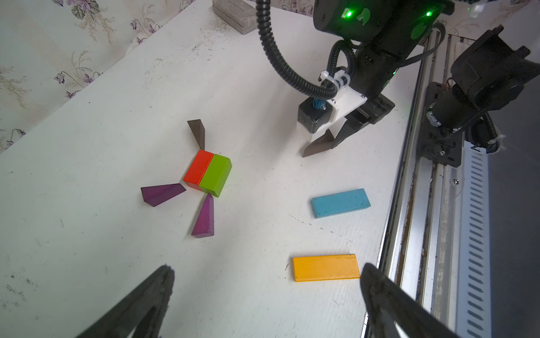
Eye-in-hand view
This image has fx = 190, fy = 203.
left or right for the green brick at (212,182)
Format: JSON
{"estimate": "left"}
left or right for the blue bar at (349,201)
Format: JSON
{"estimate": "right"}
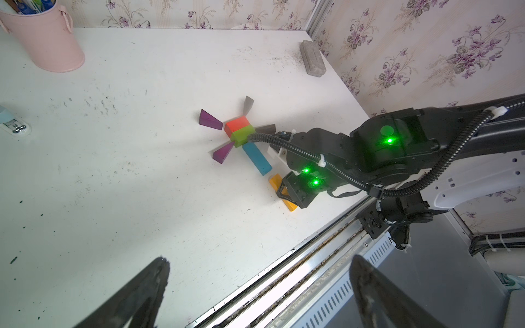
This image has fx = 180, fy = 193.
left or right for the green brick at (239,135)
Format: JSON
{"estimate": "left"}
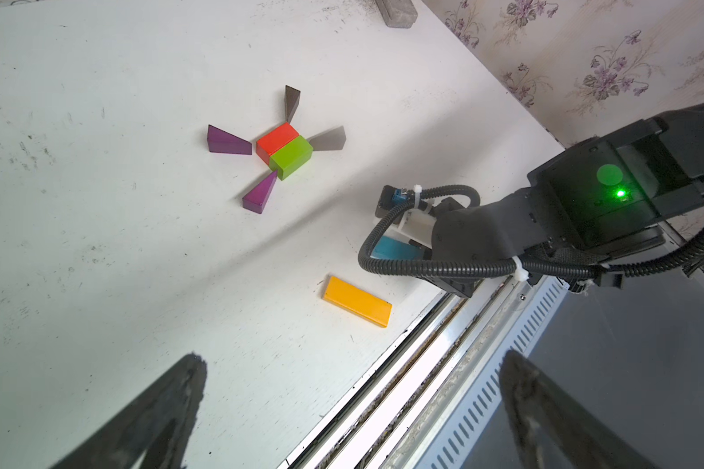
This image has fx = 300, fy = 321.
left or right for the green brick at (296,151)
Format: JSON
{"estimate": "left"}
